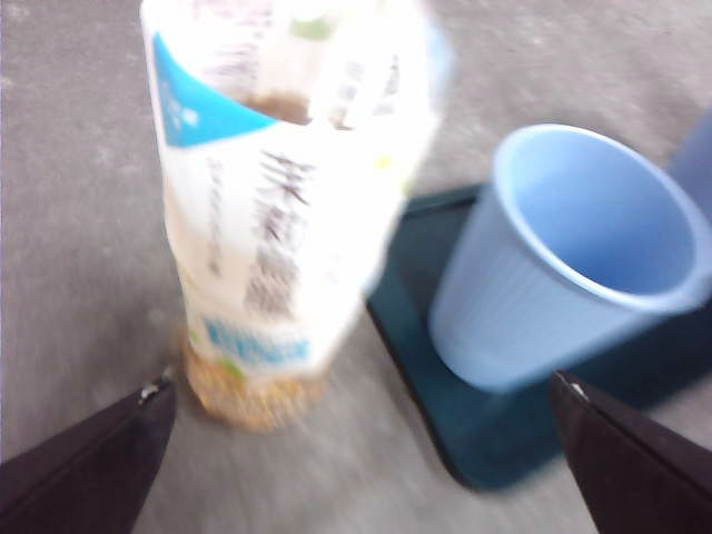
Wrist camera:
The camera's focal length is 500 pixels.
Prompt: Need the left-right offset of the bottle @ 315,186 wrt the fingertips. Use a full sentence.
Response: The sideways correction needed to align the end effector with the bottle @ 315,186 is 11 mm to the left.

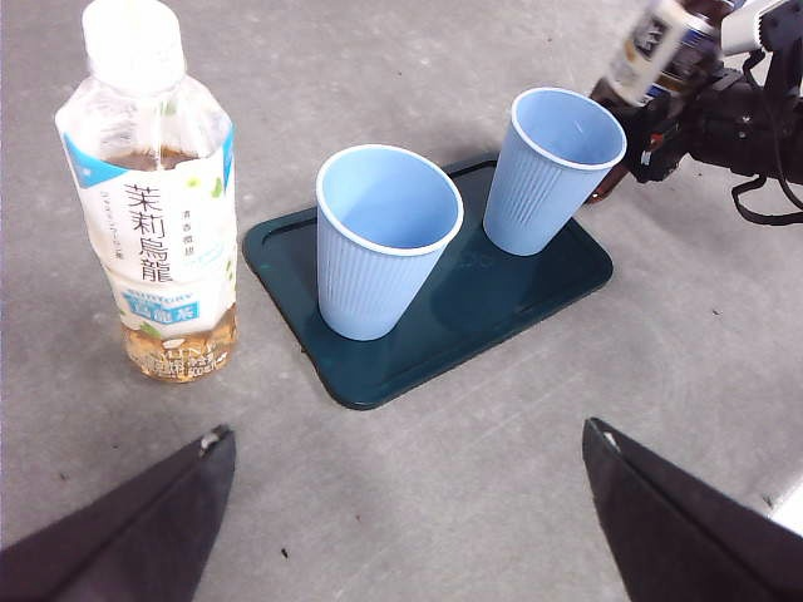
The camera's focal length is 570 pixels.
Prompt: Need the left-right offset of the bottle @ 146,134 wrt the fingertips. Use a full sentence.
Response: The sideways correction needed to align the end effector with the bottle @ 146,134 is 101 mm to the left.

